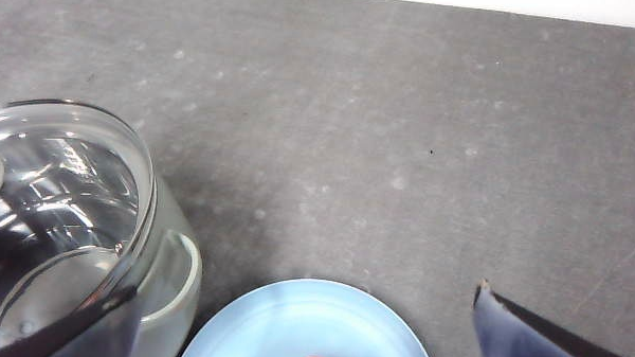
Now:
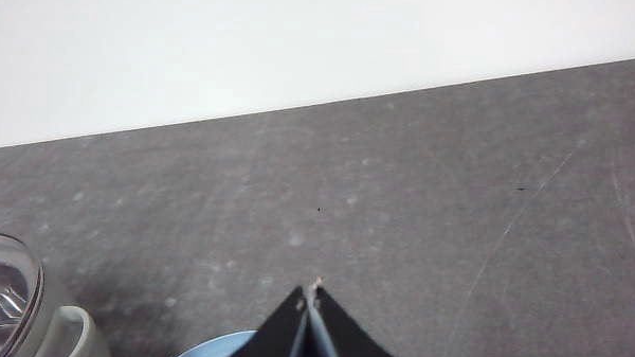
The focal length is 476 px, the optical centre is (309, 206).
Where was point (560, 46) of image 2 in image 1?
out of view
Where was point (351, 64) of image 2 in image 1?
out of view
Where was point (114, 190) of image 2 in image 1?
[217, 58]
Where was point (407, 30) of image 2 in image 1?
out of view
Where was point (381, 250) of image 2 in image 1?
[490, 225]
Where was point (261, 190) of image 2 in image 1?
[373, 107]
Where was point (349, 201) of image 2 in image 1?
[468, 153]
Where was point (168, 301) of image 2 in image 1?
[258, 212]
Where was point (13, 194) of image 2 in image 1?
[113, 30]
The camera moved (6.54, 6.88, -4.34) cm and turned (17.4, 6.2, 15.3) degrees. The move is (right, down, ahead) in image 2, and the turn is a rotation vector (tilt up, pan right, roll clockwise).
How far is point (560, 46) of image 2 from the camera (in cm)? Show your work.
Match in image 1: out of view, so can't triangulate
Estimated depth ≈ 70.4 cm
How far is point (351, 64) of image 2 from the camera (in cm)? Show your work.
Match in image 1: out of view, so can't triangulate
Estimated depth ≈ 74.9 cm
